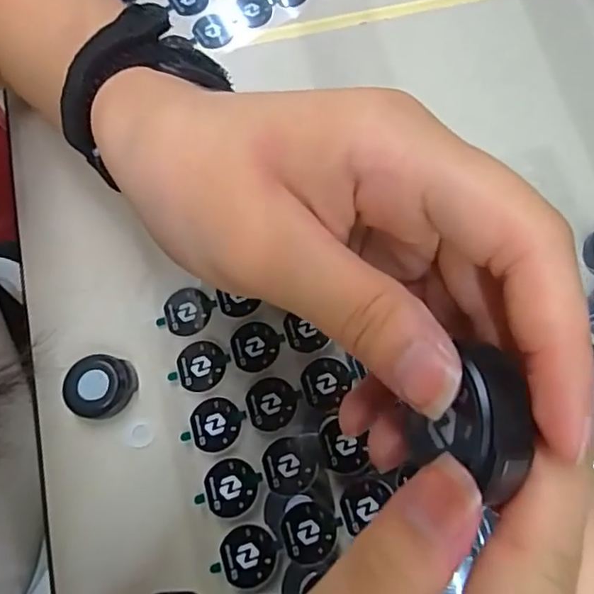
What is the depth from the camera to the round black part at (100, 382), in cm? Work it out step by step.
Edge pixels: (62, 385), (138, 385)
Actual span across the view ≈ 3.6 cm
Span in pixels = 138 - 62 = 76 px
Focal length ≈ 550 px
Depth = focal length * actual span / span in pixels = 550 * 3.6 / 76 = 26.1 cm
